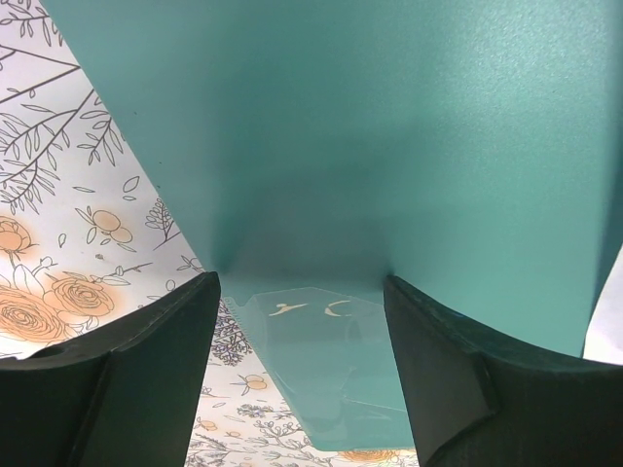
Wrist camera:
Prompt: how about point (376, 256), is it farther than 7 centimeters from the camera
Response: Yes

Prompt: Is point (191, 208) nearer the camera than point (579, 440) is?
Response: No

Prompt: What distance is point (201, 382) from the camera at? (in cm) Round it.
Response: ~13 centimeters

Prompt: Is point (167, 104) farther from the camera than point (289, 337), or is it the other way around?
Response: Point (289, 337)

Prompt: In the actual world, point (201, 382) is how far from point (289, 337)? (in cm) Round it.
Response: ~6 centimeters

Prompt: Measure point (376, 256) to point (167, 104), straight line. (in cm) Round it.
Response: ~9 centimeters

